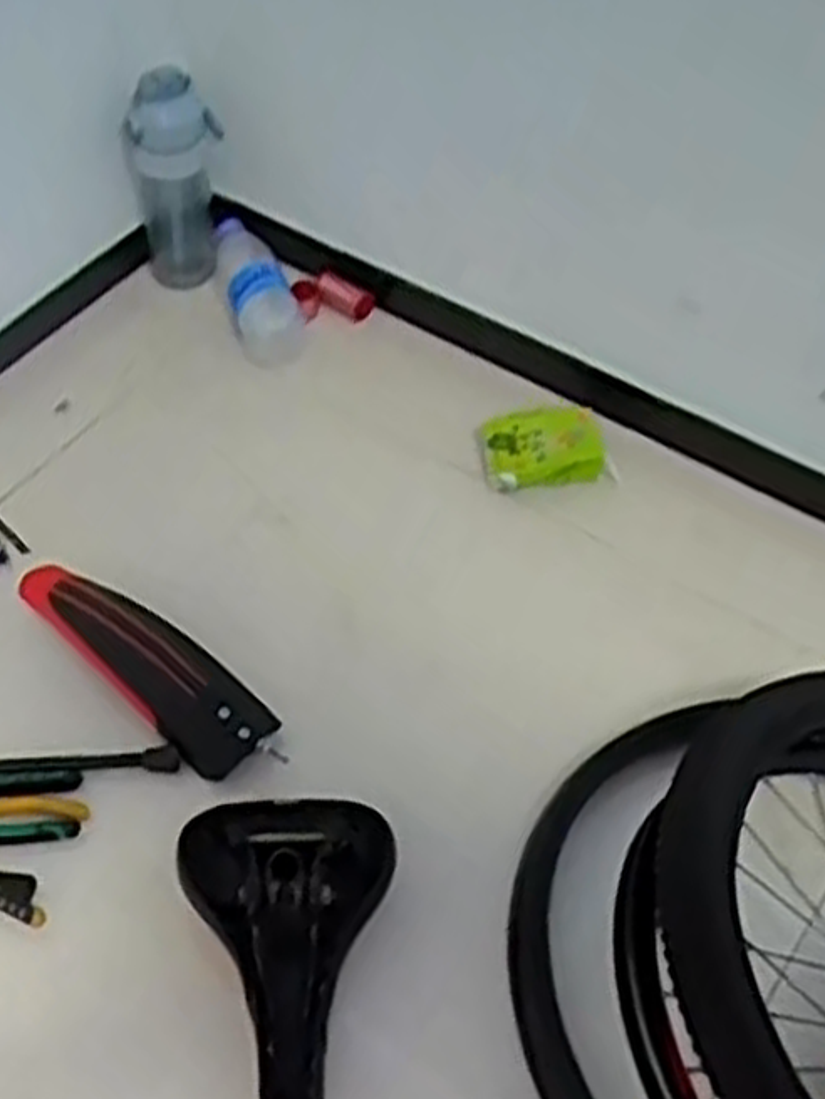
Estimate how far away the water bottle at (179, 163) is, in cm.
126.5
